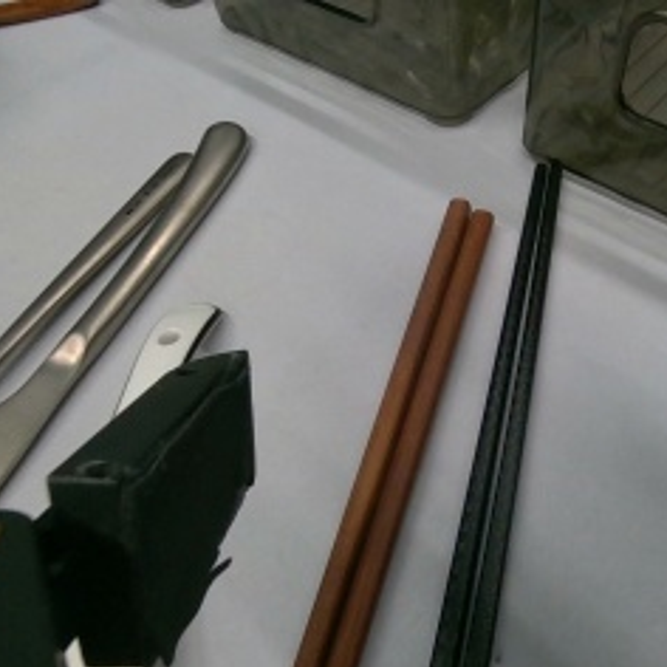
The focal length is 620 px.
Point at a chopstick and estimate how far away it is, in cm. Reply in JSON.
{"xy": [453, 264], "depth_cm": 19.4}
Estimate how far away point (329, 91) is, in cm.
25.6
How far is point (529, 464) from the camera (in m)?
0.156
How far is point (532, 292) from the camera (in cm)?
18.5
